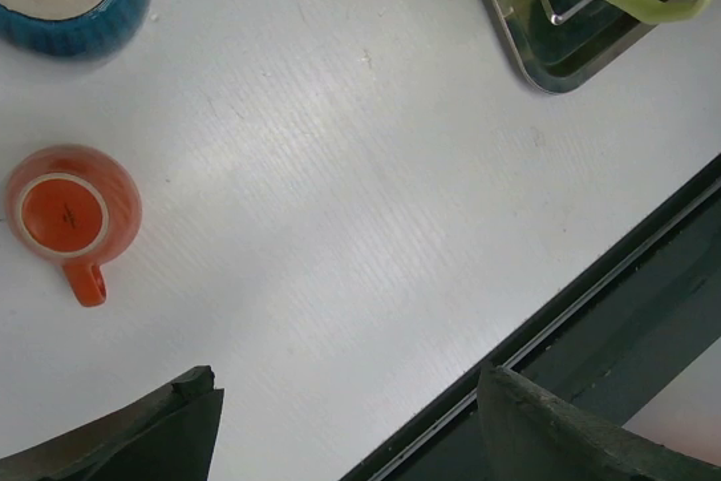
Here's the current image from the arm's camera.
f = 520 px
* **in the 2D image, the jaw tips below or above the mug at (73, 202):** Below
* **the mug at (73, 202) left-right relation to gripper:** Left
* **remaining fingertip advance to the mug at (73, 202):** 4.2 inches
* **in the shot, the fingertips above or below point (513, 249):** Below
